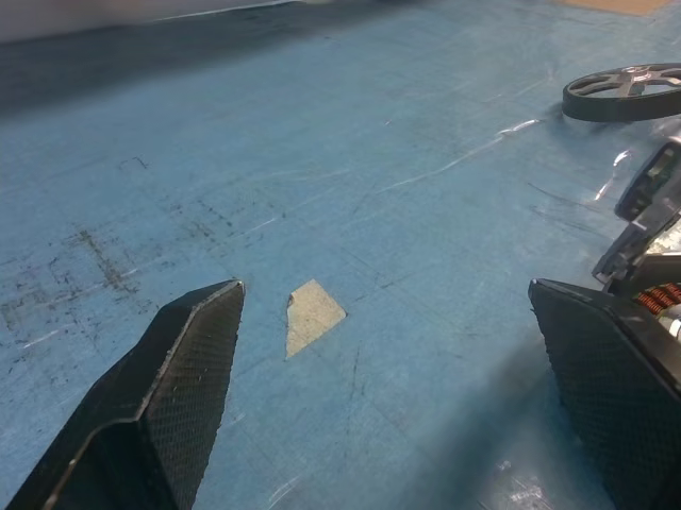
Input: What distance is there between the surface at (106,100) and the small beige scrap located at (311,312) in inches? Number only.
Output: 10.2
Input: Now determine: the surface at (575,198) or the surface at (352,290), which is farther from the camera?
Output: surface at (575,198)
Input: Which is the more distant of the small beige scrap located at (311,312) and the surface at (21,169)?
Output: surface at (21,169)
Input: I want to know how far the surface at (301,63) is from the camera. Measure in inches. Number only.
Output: 14.4
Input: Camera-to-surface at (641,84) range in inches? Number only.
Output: 10.6
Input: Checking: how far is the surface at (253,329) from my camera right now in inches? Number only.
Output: 6.1
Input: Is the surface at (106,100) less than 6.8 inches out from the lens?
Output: No.
